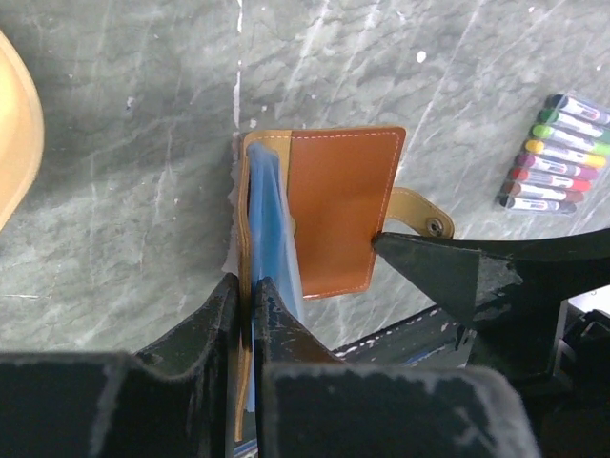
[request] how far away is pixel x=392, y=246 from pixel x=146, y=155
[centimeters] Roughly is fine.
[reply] 13cm.
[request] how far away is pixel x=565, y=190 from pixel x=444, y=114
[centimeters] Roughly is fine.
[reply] 22cm.
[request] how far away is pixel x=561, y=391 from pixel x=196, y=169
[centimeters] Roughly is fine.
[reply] 19cm.
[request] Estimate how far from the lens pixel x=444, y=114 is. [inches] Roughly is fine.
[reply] 11in.
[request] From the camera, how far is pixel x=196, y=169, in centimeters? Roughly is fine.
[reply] 19cm.
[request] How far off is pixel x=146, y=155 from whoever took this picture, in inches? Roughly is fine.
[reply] 7in.
